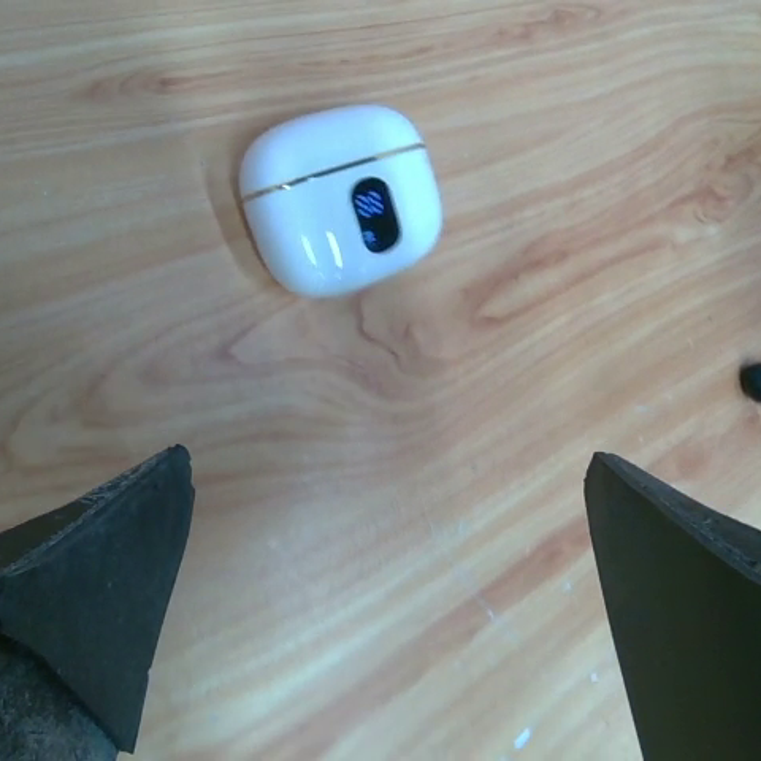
Input: check: width of the white charging case at pixel 340,189 < 3 inches? Return a boolean.
Output: True
Input: The white charging case at pixel 340,189 — depth? No need to be exact.
Output: 7 inches
